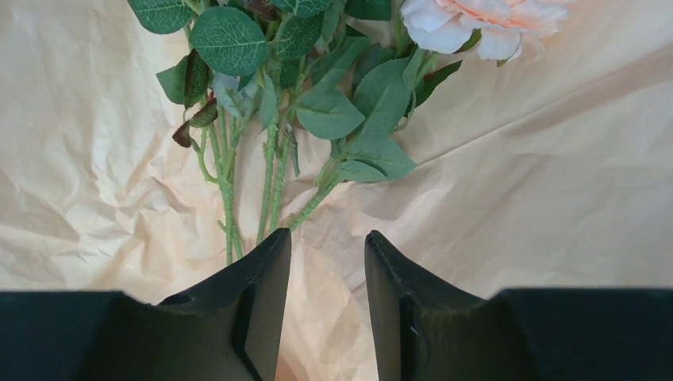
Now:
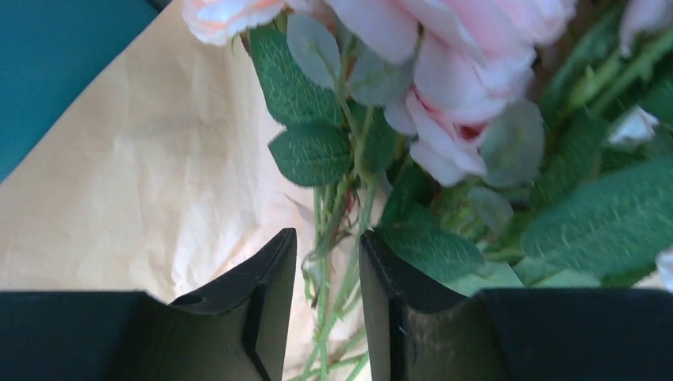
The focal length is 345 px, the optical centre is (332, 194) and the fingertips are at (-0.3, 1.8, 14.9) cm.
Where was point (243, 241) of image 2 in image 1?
[158, 140]
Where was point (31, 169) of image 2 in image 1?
out of view
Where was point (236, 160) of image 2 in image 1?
[139, 59]
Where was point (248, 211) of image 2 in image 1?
[158, 110]
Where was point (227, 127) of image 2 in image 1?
[125, 24]
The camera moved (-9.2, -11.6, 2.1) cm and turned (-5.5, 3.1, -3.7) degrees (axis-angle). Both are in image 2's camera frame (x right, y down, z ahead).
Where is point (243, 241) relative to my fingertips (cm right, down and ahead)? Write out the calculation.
Match in image 1: (158, 140)
Lens distortion: small
Without the rotation = (158, 140) rotated by (5.5, -3.1, 3.7) degrees = (135, 91)
Parallax in y = 91 - 241 = -150 px
Pixels from centre = 91 - 194 = -103 px
Depth = (focal length * move down - pixels from centre * move ahead) / parallax = (345 * (-11.6) - (-103) * 2.1) / (-150) = (-4002 - (-216.3)) / (-150) = -3785.7 / (-150) = 25.2 cm
Right of the camera = (x - centre x) * depth / focal length = (243 - 332) * 25.2 / 345 = -6.5 cm
Down from the camera = (y - centre y) * depth / focal length = (241 - 194) * 25.2 / 345 = 3.4 cm
From the fingertips = (right, down, depth) - fingertips = (-6.5, 3.4, 25.2) - (-0.3, 1.8, 14.9) = (-6.2, 1.6, 10.3) cm
Would closing now pinch that exact spot? no
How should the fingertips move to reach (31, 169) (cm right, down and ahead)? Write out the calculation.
Match in image 1: out of view, so can't triangulate
Depth by eye: about 13.6 cm
Right of the camera: about -12.1 cm
Down from the camera: about -1.0 cm
From the fingertips = (right, down, depth) - fingertips = (-12.1, -1.0, 13.6) - (-0.3, 1.8, 14.9) = (-11.8, -2.8, -1.3) cm
Would closing now pinch that exact spot? no
